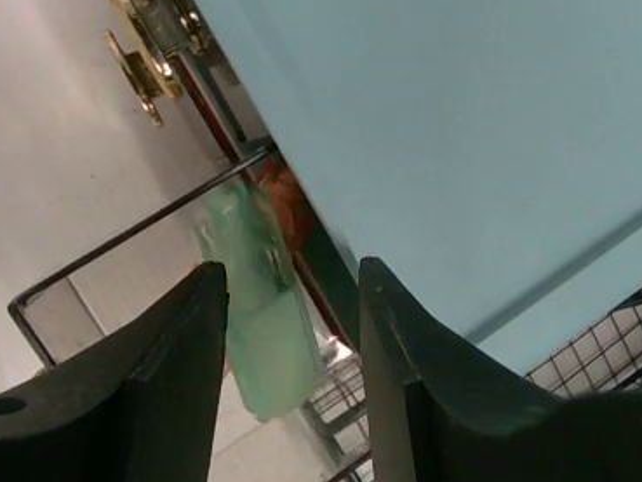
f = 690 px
Prompt: depth from camera for the spot at pixel (595, 122)
Response: Roughly 17.3 centimeters

Prompt: Estimate the distance from the camera to the spot at pixel (0, 63).
Response: Roughly 26.9 centimeters

Prompt: How far from the camera would you say the spot at pixel (256, 51) is?
Response: Roughly 15.0 centimeters

Prompt: What's the 3D distance the spot at pixel (517, 105) to the spot at pixel (0, 63)?
Response: Roughly 20.8 centimeters

Prompt: Depth reading at the spot at pixel (517, 105)?
Response: Roughly 16.7 centimeters

Prompt: Depth to the spot at pixel (300, 171), please.
Response: Roughly 15.4 centimeters

